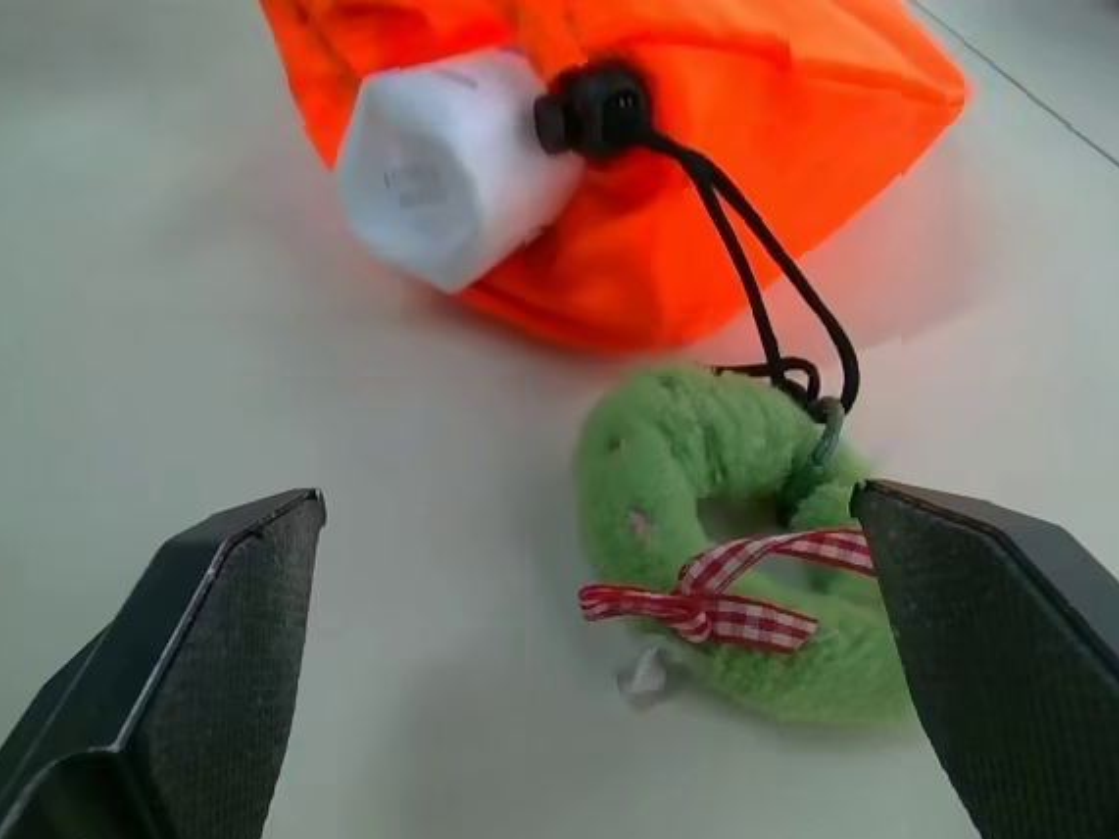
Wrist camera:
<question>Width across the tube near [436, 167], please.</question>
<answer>About 4.4 centimetres across.</answer>
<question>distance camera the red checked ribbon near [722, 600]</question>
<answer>About 12.3 centimetres.</answer>
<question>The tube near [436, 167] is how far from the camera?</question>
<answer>Depth: 14.5 centimetres.</answer>
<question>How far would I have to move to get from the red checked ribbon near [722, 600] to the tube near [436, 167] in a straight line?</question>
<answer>approx 9.3 centimetres</answer>
